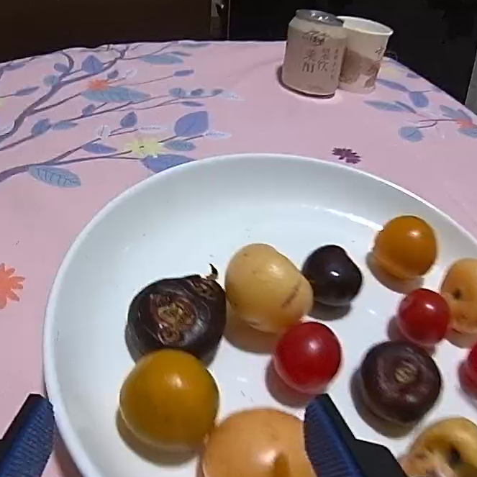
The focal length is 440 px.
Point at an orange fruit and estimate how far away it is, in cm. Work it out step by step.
Location: (168, 398)
Opposite edges: (157, 449), (181, 351)
Size in pixels = √((181 - 157)² + (449 - 351)²) = 101 px
True size ≈ 3.7 cm
Distance = focal length × true size / size in pixels = 440 × 3.7 / 101 = 16.1 cm
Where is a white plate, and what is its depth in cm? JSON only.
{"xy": [185, 221], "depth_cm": 25.1}
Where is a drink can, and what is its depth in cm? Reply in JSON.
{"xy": [314, 52], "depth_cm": 40.1}
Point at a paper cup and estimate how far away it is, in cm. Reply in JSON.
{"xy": [362, 44], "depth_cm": 41.1}
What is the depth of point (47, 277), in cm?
24.0
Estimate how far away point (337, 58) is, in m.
0.41
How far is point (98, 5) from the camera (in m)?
1.02
